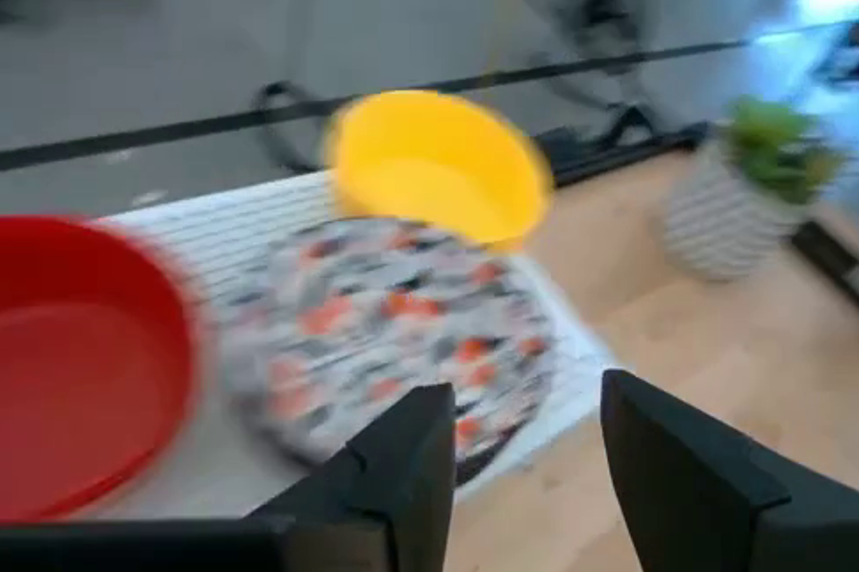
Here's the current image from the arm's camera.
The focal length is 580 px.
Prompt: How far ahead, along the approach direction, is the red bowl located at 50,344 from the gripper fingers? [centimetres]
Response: 10.6

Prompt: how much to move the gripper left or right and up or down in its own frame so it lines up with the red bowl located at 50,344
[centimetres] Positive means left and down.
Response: +17.6, +4.1

